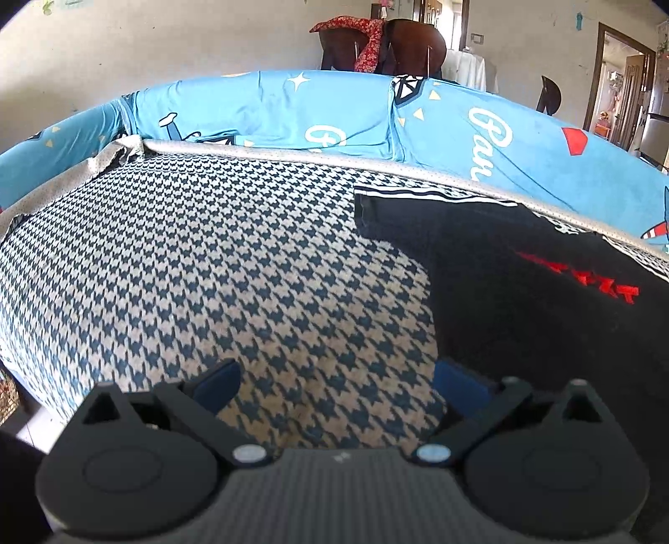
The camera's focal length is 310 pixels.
Prompt: Estimate the distance that separates the houndstooth-covered bed at 209,260 and the red cloth at 376,46.
Response: 156.3 cm.

Prompt: Tell me how much more distant the houndstooth-covered bed at 209,260 is than the black T-shirt at 544,318.
Response: 6.3 cm.

Prompt: Range to the red cloth at 376,46?
Response: 124.9 cm.

Prompt: Looking at this photo, what's the depth of the bright blue printed sheet at 481,126?
Response: 45.8 cm.

Prompt: please estimate depth for the surface at 508,88
Response: 293.8 cm.

Prompt: How do the surface at 238,250 and the surface at 419,50 compare, which is closer to the camera?
Response: The surface at 238,250.

Prompt: Which of the surface at 247,329 or the surface at 420,114 is the shorter distance from the camera?
Response: The surface at 247,329.

Prompt: Report the depth value at the surface at 481,301.
Response: 28.6 cm.

